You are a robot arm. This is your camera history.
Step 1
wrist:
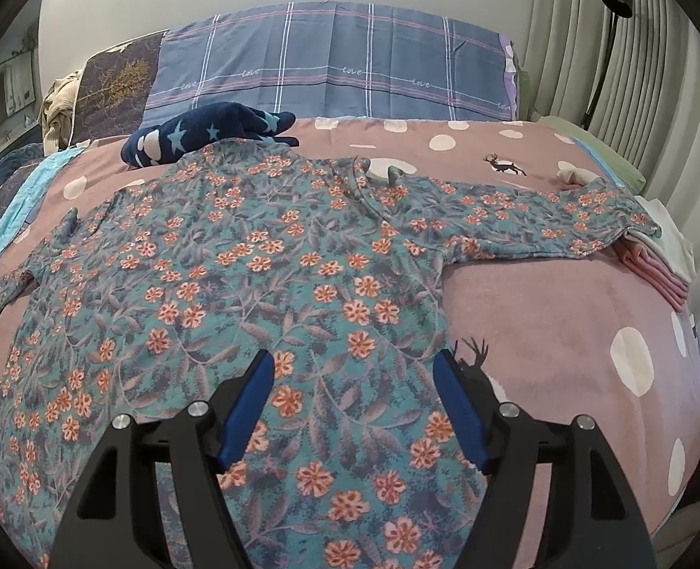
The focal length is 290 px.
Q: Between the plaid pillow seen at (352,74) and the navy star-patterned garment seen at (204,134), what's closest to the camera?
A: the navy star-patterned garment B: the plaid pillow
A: A
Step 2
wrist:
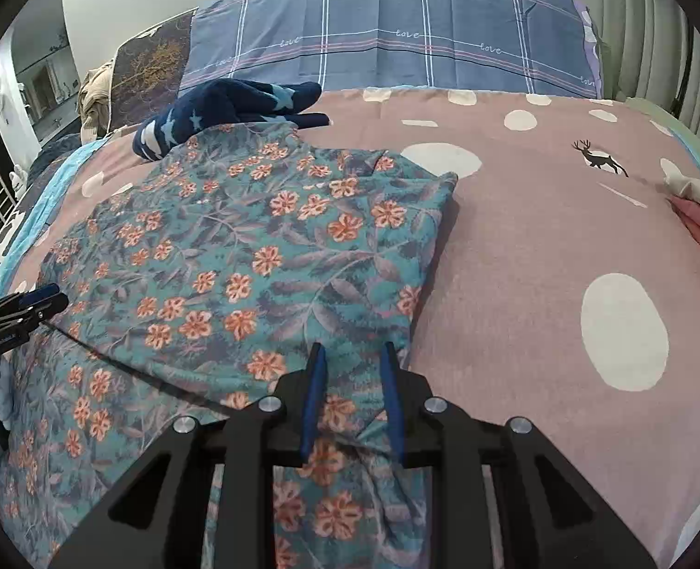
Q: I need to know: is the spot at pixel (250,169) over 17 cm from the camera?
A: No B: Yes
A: B
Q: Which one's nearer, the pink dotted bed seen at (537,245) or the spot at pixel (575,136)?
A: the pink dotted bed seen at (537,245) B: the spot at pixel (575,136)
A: A
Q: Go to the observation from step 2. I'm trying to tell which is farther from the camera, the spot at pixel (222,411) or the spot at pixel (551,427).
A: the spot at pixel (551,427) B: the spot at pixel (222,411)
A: B
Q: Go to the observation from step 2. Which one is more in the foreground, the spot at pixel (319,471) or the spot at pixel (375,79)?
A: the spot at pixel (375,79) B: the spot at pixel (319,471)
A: B
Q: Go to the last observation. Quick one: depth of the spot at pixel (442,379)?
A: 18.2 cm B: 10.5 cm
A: B
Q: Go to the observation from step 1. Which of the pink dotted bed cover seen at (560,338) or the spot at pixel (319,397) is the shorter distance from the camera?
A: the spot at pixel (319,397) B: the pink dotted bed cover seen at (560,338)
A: A
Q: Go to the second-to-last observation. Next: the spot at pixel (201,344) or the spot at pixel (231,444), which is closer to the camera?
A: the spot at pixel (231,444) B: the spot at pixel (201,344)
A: A
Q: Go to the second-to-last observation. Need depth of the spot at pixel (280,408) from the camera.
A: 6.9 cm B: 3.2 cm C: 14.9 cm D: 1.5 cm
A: C
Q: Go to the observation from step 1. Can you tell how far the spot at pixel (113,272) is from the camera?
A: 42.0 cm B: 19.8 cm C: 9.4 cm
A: B
